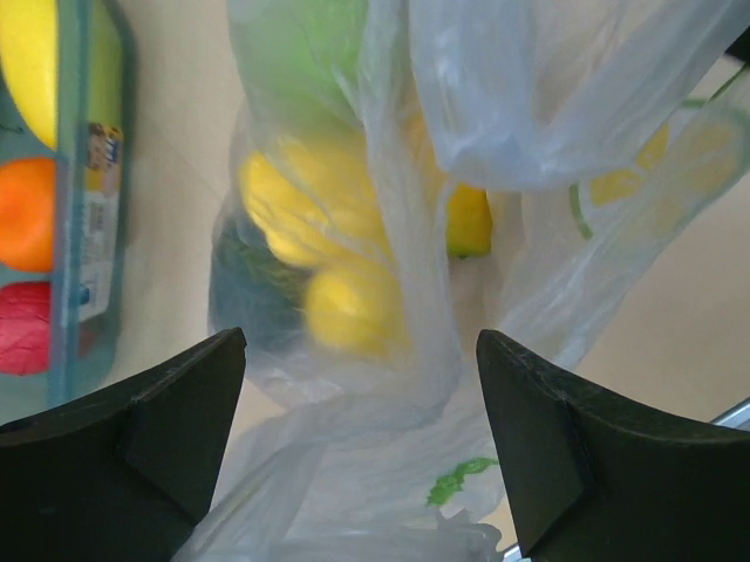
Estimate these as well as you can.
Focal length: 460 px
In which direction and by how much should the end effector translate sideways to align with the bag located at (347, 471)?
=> From here, 1.7 cm left.
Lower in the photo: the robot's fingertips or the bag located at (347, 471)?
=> The bag located at (347, 471) is lower in the photo.
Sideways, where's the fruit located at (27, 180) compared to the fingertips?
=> Estimate: 20.6 cm left.
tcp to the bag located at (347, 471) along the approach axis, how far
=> Close to 2.5 cm.
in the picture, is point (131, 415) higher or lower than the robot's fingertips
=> Point (131, 415) is lower in the picture.
